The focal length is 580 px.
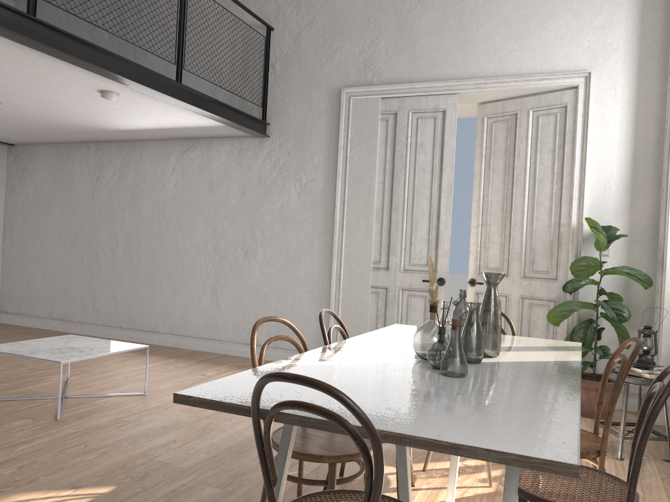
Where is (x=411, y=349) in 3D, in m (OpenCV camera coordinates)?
(0.36, 0.44, 2.73)

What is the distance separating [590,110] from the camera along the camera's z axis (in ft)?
16.8

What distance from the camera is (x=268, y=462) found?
157 centimetres

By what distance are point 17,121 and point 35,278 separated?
2.37 meters

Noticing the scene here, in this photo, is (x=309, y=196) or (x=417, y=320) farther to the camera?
(x=309, y=196)

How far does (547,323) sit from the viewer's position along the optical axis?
5324 mm

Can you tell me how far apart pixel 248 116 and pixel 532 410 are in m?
4.94

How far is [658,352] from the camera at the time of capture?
4.59 m

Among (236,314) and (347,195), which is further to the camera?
(236,314)

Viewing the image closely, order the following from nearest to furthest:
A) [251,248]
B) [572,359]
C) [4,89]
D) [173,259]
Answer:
[572,359]
[4,89]
[251,248]
[173,259]

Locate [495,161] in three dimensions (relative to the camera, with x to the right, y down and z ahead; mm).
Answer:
(1600, -939, 5779)

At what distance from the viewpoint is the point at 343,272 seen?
603 centimetres

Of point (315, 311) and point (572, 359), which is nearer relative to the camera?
point (572, 359)

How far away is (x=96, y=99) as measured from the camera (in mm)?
5131

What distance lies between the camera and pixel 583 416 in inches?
184

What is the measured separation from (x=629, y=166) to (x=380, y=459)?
4553 mm

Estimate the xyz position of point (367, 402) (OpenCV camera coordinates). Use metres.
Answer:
(0.10, 0.43, 1.70)

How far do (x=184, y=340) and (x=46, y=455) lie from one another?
3.55 m

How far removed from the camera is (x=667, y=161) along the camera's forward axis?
15.2 ft

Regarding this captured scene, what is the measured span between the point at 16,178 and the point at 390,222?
213 inches

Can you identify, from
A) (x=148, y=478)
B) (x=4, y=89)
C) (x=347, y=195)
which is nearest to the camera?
(x=148, y=478)

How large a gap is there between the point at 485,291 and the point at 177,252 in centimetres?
494

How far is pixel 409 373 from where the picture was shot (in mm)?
2166
